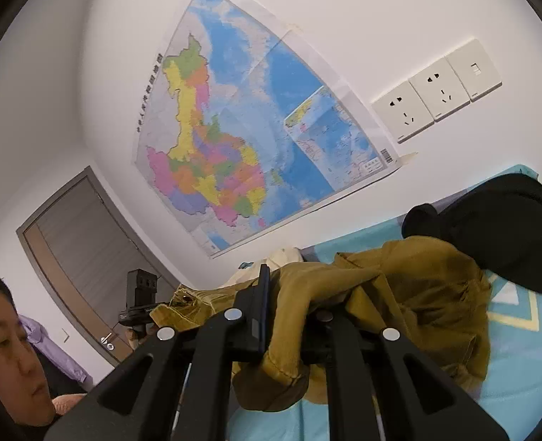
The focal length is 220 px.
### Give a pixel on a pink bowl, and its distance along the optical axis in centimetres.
There isn't a pink bowl in this view.

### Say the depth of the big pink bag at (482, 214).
I'd need a view that shows the big pink bag, and this one doesn't.

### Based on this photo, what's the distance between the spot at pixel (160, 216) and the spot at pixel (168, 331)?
Taking depth into account, the spot at pixel (160, 216) and the spot at pixel (168, 331) are 119.1 cm apart.

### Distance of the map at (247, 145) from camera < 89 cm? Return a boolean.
true

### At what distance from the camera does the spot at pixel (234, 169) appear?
The distance between the lens and the spot at pixel (234, 169) is 58.7 cm.

